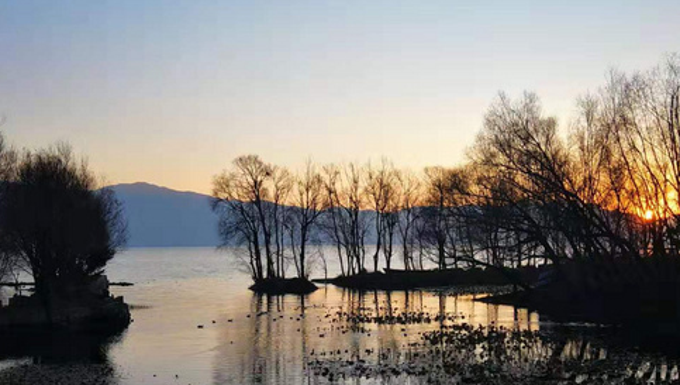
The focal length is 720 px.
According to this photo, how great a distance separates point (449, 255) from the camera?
5979 centimetres

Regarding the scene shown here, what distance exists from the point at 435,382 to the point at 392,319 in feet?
91.8

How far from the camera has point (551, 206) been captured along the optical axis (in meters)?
57.7

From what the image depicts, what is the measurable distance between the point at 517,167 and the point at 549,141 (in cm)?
389

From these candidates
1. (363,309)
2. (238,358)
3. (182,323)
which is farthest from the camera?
(363,309)

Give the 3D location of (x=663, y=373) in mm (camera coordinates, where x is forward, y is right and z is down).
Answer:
(29008, 12877, 7198)

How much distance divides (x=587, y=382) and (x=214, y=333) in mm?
28133

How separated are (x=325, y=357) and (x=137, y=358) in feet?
33.3

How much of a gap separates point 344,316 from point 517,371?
3117cm

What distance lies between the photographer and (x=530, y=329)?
45121 millimetres

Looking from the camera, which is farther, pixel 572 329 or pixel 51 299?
pixel 51 299

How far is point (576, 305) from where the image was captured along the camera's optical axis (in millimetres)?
58951

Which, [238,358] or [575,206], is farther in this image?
[575,206]

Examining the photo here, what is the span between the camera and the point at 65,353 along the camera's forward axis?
1611 inches

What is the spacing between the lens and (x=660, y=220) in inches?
2044

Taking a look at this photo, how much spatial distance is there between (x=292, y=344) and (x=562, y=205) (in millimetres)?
27031

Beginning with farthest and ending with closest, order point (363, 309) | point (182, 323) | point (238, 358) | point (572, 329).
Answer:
point (363, 309) → point (182, 323) → point (572, 329) → point (238, 358)

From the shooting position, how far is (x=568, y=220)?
2258 inches

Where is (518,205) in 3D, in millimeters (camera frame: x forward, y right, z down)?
(58688, 14351, 1067)

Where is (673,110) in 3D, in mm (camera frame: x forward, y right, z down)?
(49695, 22342, -5423)

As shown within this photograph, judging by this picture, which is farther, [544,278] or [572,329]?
[544,278]

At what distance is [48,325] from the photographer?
54.6 meters

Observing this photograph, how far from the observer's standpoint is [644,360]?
3256 centimetres
